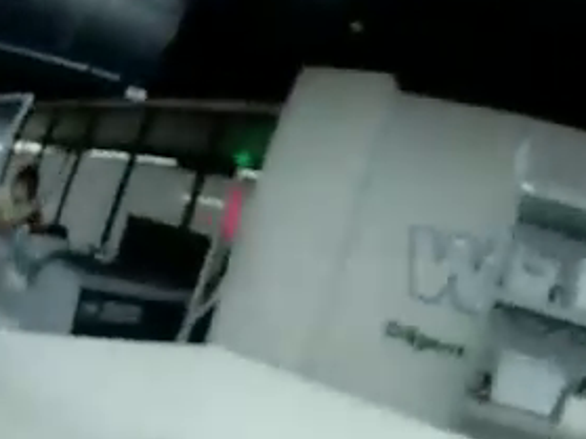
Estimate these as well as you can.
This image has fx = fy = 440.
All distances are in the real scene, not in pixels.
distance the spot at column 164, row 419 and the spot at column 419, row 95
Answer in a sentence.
The real-world distance between the spot at column 164, row 419 and the spot at column 419, row 95 is approximately 3.25m.
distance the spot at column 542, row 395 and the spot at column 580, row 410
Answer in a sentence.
The real-world distance between the spot at column 542, row 395 and the spot at column 580, row 410 is approximately 0.25m.
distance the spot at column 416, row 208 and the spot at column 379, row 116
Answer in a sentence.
The real-world distance between the spot at column 416, row 208 and the spot at column 379, row 116 is approximately 0.81m.
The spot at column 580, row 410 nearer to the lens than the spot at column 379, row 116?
yes
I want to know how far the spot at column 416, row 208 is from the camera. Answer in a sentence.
Seen from the camera, the spot at column 416, row 208 lies at a depth of 3.12m.
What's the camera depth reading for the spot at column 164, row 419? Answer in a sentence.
The distance from the camera to the spot at column 164, row 419 is 0.55m.
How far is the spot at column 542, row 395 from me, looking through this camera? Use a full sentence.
The distance from the camera to the spot at column 542, row 395 comes out to 2.00m.
